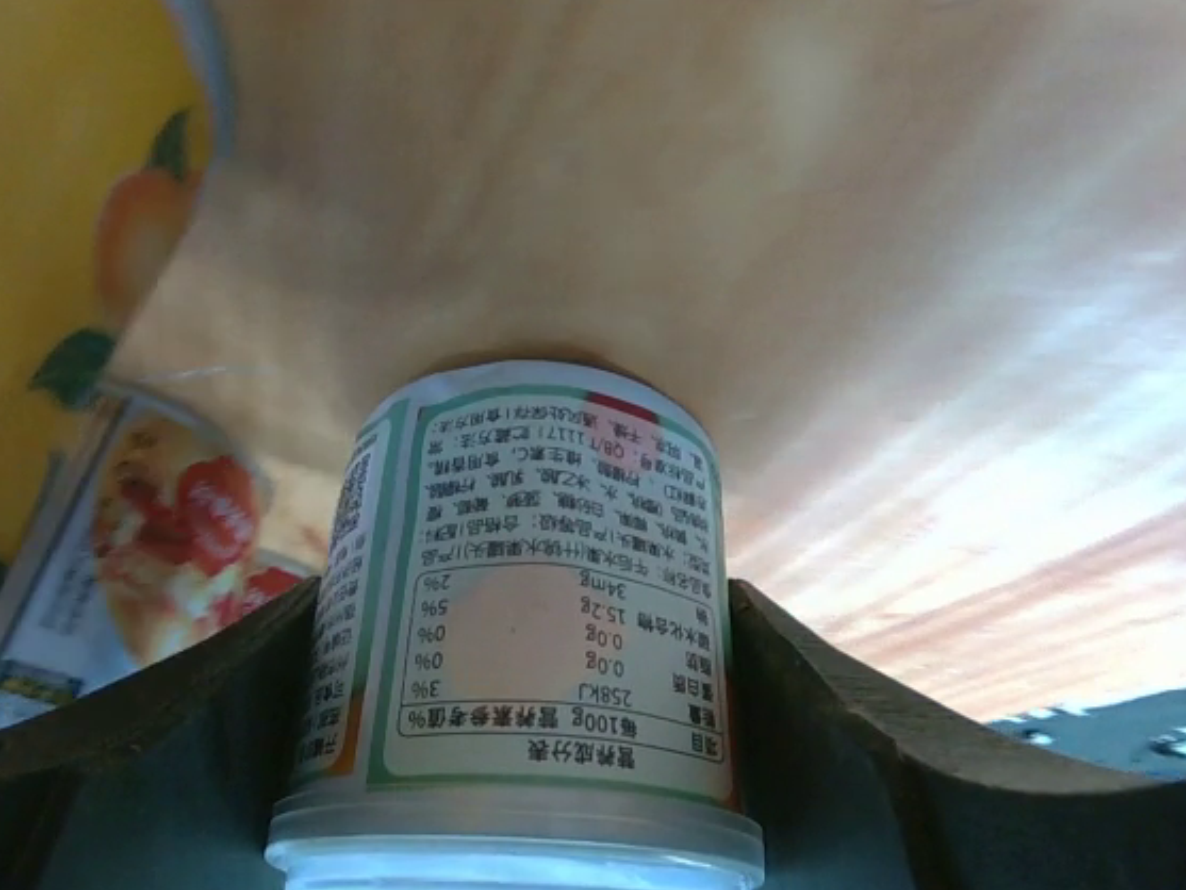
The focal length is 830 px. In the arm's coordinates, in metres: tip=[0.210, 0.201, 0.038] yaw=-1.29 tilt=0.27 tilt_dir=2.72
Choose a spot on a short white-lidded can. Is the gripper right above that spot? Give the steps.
Short white-lidded can: pixel (516, 748)
Where the gripper would land: (550, 480)
Offset right in the image ~ 0.007 m, after correcting for the viewing angle (in raw pixels, the point is left of the landing spot)
Offset up in the image ~ 0.043 m, after correcting for the viewing angle (in raw pixels, the point is below the landing spot)
Image right, in the arm's axes = (cos(yaw), sin(yaw)) = (cos(-1.29), sin(-1.29)) = (0.277, -0.961)
Image up, in the arm's axes = (-sin(yaw), cos(yaw)) = (0.961, 0.277)
Move = offset right * image right + offset up * image up = 0.007 * (0.277, -0.961) + 0.043 * (0.961, 0.277) = (0.043, 0.005) m
Goal = tip + move = (0.210, 0.201) + (0.043, 0.005) = (0.253, 0.206) m
Length of the move = sqrt(0.043**2 + 0.005**2) = 0.043 m
Lined up (within 0.02 m)? 0.043 >= 0.02, so no
